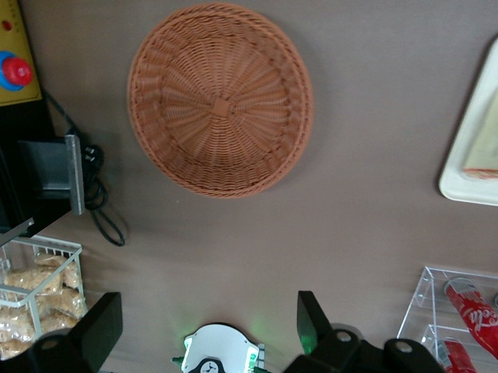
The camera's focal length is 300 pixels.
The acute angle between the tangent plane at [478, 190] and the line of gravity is 89 degrees.
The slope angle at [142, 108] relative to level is 58 degrees.
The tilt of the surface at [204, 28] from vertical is 35 degrees.
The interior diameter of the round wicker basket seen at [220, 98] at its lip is 273 mm.
